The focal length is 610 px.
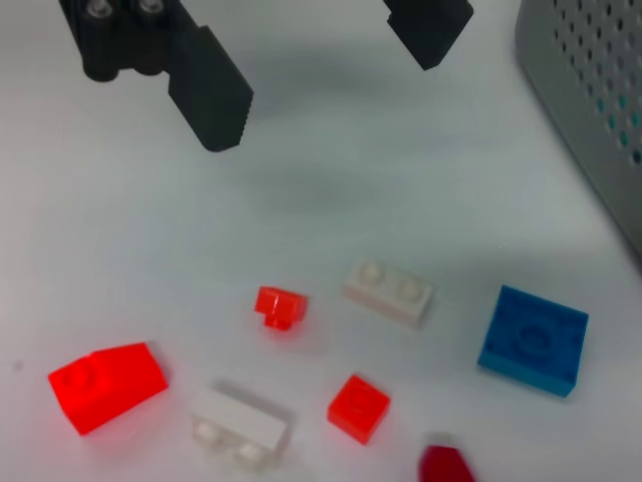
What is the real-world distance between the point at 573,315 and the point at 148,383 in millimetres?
150

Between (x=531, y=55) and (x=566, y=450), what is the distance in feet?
0.619

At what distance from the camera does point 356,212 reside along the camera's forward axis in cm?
26.2

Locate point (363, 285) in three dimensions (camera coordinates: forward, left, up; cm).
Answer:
(23.0, -1.4, -1.6)

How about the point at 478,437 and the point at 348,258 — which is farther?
the point at 348,258

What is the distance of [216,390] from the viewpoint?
0.211 m

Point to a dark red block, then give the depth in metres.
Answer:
(443,466), 0.189 metres

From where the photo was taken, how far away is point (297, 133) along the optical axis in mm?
291

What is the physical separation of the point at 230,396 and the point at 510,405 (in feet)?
0.315

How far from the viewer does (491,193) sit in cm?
27.0

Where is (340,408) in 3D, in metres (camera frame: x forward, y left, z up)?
(0.199, -0.004, -0.054)

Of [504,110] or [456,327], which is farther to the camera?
[504,110]

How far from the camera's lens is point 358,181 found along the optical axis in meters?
0.273

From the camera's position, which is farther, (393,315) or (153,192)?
(153,192)

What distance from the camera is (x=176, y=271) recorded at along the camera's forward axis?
0.240 metres

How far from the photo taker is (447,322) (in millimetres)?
229

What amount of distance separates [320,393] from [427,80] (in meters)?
0.181

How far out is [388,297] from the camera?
0.226 metres
